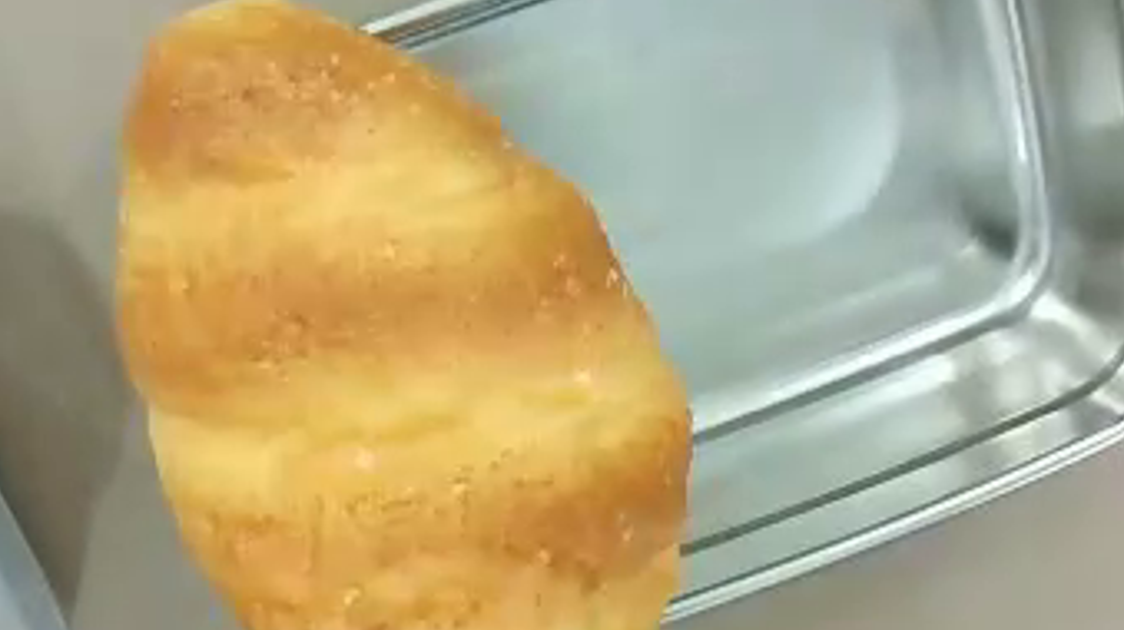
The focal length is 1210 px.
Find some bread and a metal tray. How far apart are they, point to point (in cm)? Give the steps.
Bread: pixel (416, 396), depth ≈ 10.0 cm
Metal tray: pixel (870, 114), depth ≈ 25.0 cm
Difference across the image ≈ 10.4 cm
Depth difference = 25.0 − 10.0 = 15.0 cm
Straight-line distance = √(difference across the image² + depth difference²) = √(10.4² + 15.0²) = 18.3 cm
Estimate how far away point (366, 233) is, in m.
0.100
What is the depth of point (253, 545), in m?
0.101
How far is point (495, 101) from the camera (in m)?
0.244
